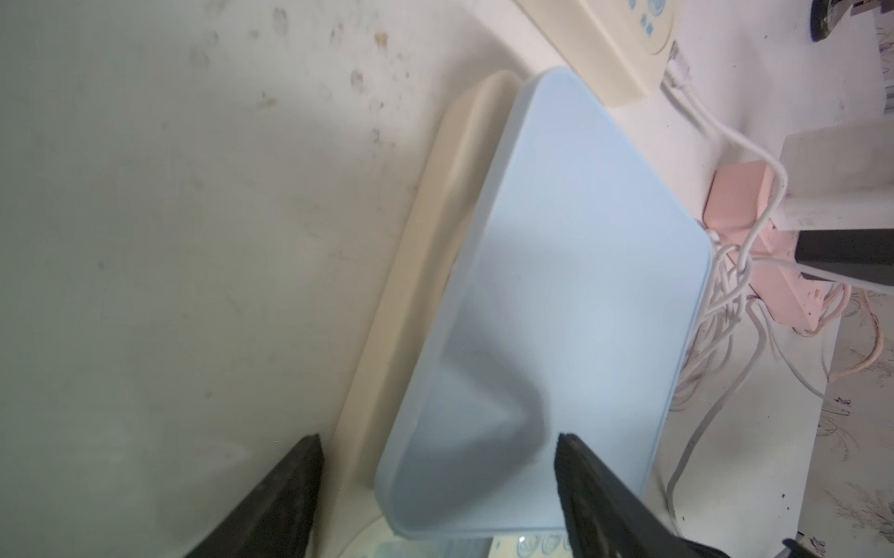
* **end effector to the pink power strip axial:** 0.159 m
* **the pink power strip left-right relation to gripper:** right
